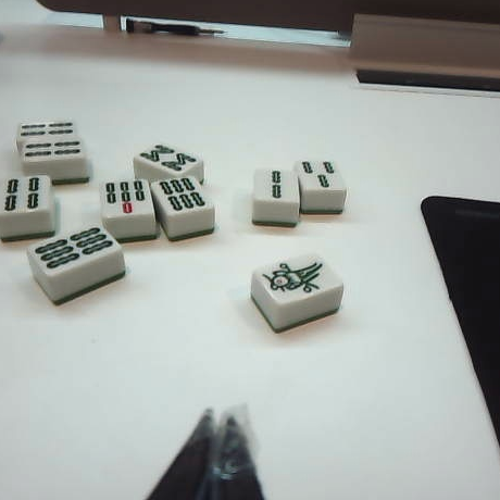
[INFO] the loose tiles est. width: 3.2 centimetres
[INFO] camera-to-loose tiles distance: 31.1 centimetres
